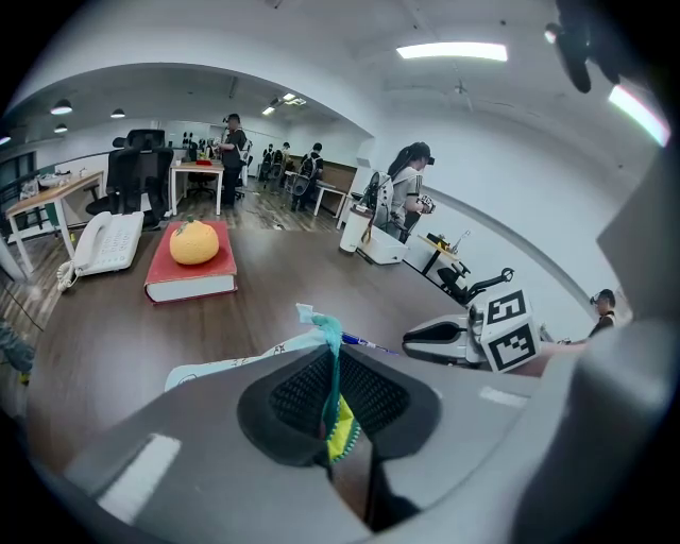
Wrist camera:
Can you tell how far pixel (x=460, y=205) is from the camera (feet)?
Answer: Around 6.9 ft
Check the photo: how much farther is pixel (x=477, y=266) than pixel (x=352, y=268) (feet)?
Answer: Around 4.8 ft
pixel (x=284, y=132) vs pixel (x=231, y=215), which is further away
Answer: Pixel (x=284, y=132)
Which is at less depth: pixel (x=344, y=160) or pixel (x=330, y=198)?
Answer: Pixel (x=344, y=160)
